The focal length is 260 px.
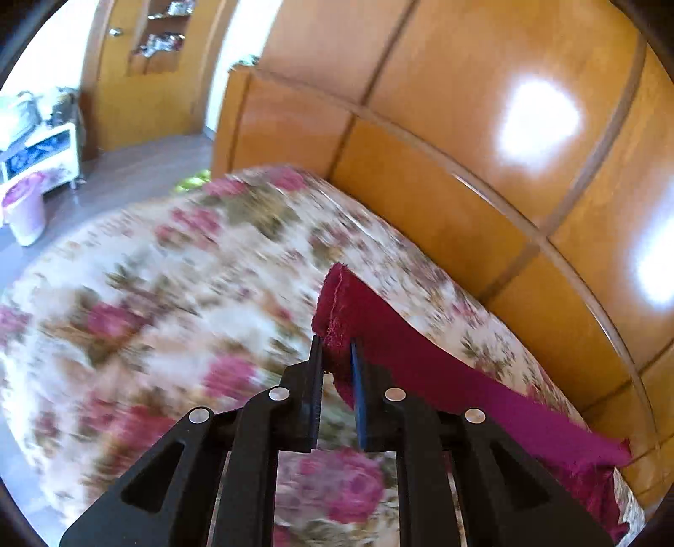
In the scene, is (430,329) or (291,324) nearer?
(291,324)

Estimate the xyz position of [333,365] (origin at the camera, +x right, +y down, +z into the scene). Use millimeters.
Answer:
(-1, 38, 113)

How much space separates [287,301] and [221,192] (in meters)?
0.167

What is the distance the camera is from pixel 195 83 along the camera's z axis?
1.218 meters

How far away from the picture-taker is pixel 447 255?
413mm

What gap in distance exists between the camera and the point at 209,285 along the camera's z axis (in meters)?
0.213

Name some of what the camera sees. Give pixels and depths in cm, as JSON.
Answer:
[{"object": "wooden headboard", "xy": [442, 219], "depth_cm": 39.3}, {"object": "bed", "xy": [168, 295], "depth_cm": 19.1}]

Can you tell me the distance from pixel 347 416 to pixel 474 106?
41.7cm

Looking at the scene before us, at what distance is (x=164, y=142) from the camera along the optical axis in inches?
53.63

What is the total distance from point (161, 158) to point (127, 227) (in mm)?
1532

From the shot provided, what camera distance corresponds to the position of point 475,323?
314mm

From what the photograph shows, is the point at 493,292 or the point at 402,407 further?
the point at 493,292

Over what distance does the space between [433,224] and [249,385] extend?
1.207 feet

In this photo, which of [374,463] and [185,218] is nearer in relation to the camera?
[374,463]

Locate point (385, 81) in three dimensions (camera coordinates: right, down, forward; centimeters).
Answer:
(8.0, -32.9, 33.2)

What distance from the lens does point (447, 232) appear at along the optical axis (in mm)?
398

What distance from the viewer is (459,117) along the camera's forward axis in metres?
0.298

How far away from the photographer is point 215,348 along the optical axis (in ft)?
0.596
